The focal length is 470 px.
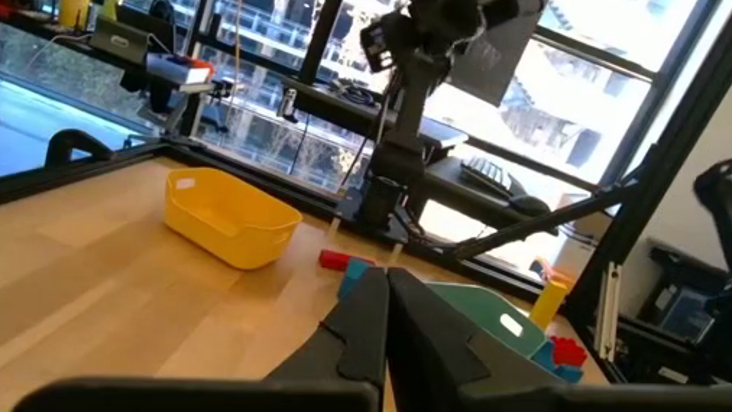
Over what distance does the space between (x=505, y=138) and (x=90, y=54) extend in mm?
2658

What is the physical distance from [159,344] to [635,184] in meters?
0.668

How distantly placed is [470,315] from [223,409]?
0.548 m

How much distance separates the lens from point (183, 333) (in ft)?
1.246

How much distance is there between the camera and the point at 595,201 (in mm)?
717

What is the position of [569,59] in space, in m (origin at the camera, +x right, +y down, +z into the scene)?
(1.402, -1.011, 3.297)

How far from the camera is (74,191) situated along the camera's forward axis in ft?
1.718

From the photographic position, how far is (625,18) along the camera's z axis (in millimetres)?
3199

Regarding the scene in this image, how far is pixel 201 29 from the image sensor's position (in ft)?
10.981

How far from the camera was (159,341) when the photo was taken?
1.176 feet

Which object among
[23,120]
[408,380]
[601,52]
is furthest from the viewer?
[601,52]

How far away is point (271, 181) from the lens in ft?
2.607

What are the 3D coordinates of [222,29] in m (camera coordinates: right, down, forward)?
(-1.054, -1.290, 3.366)

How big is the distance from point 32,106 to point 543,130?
12.011ft

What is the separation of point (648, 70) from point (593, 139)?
562mm

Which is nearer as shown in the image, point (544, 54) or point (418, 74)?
point (418, 74)

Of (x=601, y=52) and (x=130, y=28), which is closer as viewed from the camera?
(x=130, y=28)

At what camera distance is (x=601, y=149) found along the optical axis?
3421 millimetres

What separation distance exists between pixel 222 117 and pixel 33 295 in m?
2.631

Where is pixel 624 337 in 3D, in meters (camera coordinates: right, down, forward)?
(0.410, 0.210, 0.760)

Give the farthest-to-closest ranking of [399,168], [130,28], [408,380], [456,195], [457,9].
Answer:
[130,28], [456,195], [399,168], [457,9], [408,380]

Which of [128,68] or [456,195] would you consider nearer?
[456,195]

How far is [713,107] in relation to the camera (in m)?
0.666
